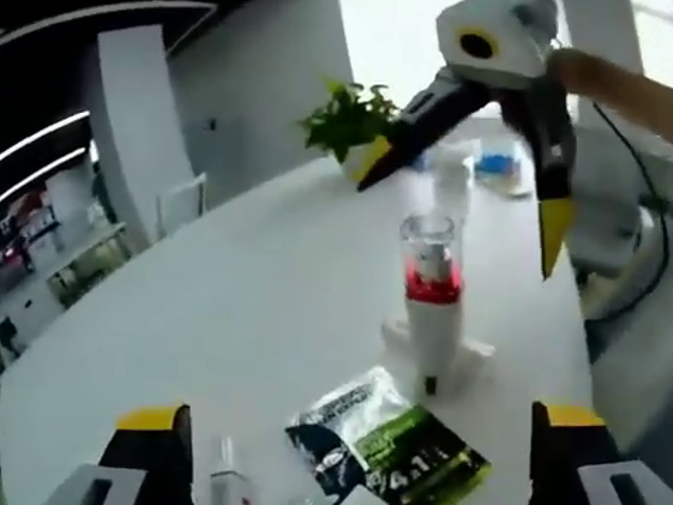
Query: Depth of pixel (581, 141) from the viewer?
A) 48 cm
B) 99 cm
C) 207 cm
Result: B
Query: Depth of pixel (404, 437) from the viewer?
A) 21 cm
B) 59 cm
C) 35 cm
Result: A
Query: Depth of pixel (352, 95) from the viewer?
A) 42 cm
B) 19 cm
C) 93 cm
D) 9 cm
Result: C
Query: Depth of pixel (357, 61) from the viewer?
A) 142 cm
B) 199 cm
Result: B
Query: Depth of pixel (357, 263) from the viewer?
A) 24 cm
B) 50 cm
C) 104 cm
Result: B
